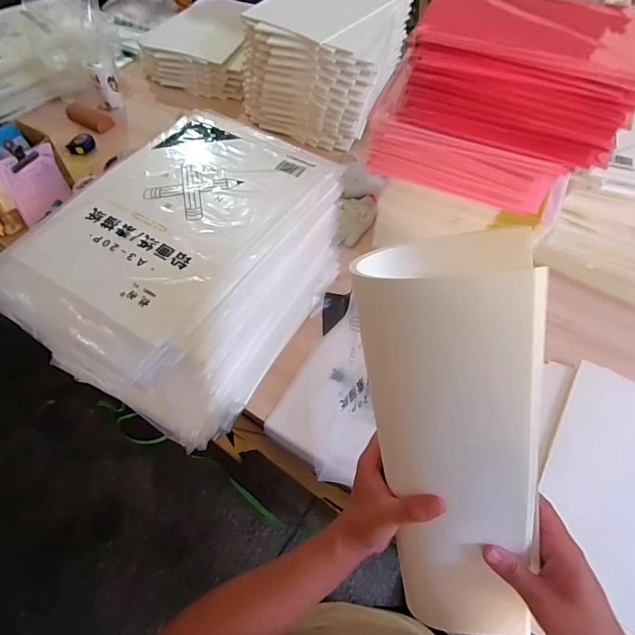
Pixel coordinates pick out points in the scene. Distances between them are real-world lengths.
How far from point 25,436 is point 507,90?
5.637 ft

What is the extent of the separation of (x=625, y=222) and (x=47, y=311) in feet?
3.360

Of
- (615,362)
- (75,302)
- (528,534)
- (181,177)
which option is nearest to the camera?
(528,534)

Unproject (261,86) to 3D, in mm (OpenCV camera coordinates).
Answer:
(-160, -639, 1138)

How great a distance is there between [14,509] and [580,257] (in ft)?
5.896

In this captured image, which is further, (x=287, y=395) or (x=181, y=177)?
(x=287, y=395)

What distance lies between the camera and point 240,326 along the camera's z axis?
2.053 feet

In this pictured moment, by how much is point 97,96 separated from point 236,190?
3.012 feet

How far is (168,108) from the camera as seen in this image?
1.269 meters

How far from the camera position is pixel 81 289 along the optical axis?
0.533 meters

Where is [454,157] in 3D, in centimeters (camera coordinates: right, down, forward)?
(22.7, -26.6, 69.4)

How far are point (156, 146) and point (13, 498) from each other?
51.39 inches

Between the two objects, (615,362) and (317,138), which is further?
(317,138)

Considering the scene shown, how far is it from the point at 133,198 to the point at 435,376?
0.536 m

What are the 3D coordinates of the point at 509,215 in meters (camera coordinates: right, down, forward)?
(0.330, -0.176, 0.718)

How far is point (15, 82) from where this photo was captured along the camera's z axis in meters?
1.153

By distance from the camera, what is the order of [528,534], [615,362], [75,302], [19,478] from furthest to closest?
1. [19,478]
2. [615,362]
3. [75,302]
4. [528,534]

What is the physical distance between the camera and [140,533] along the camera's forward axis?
50.18 inches

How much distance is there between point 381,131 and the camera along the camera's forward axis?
683 millimetres

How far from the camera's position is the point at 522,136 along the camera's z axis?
62.1cm

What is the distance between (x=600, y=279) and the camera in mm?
894

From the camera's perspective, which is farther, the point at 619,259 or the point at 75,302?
the point at 619,259

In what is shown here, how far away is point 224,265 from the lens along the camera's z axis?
553 mm
